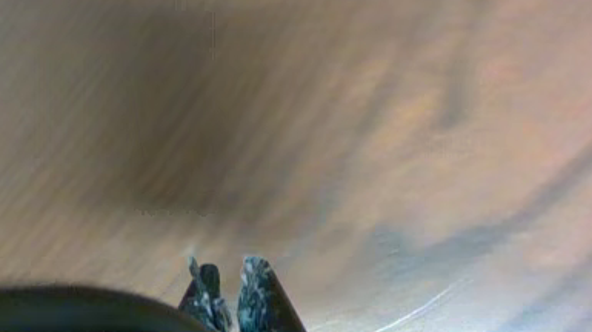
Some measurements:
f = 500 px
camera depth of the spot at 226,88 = 179 millimetres.
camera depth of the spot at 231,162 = 177 millimetres.
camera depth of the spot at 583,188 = 175 millimetres.
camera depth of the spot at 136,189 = 177 millimetres.
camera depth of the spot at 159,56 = 180 millimetres.
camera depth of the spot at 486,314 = 173 millimetres.
